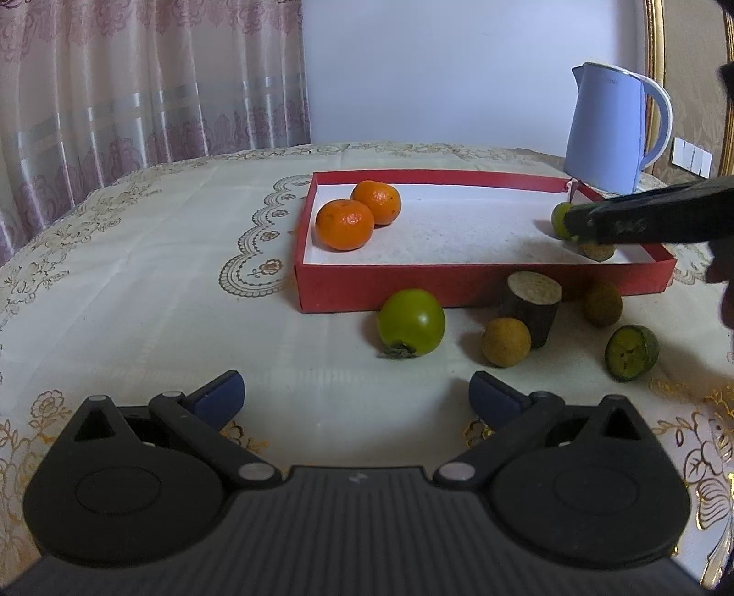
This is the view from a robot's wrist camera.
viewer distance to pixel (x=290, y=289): 22.7 cm
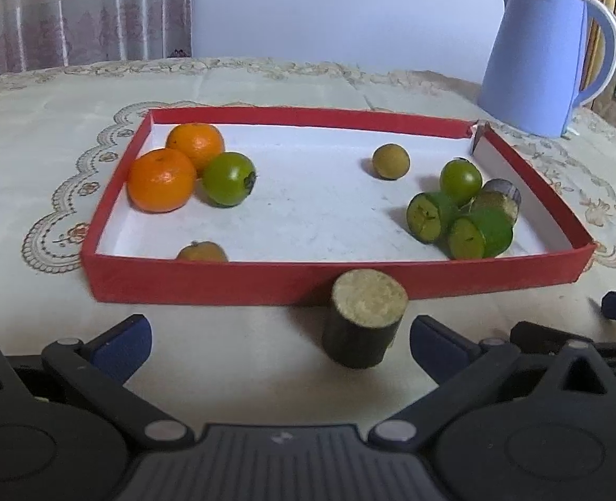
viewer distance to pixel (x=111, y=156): 29.5 cm
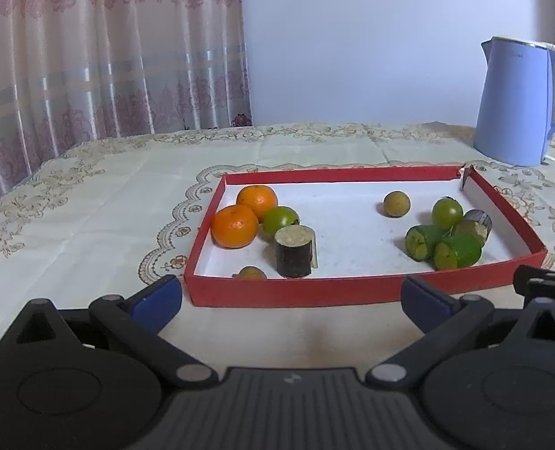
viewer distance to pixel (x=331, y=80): 117.7 cm
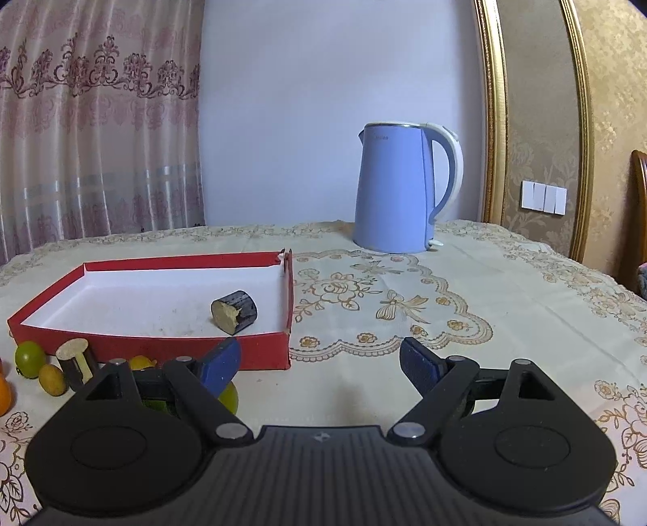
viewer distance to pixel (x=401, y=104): 95.0 cm
